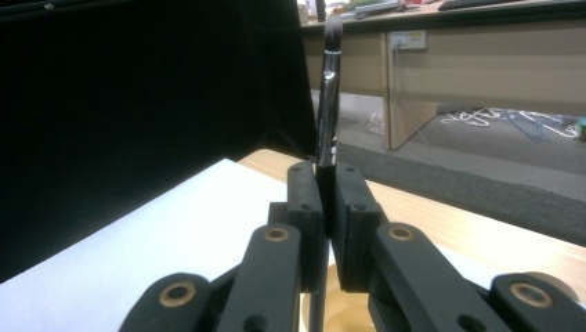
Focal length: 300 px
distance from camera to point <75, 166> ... 1019 mm
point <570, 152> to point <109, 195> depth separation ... 301 mm
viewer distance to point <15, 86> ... 889 mm
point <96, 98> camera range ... 1024 mm
